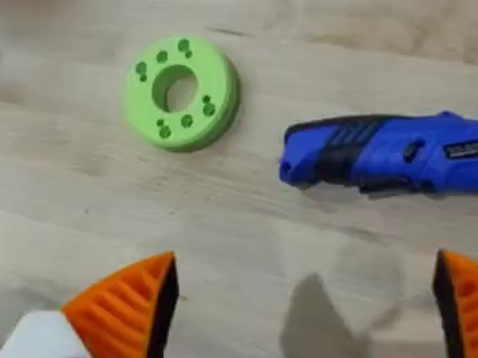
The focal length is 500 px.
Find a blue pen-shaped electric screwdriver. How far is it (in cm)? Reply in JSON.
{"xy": [451, 154], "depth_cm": 30.3}
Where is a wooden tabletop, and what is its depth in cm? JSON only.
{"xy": [15, 204], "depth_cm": 42.5}
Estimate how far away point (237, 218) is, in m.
0.376
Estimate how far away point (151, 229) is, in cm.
39.2
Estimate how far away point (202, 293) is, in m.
0.376
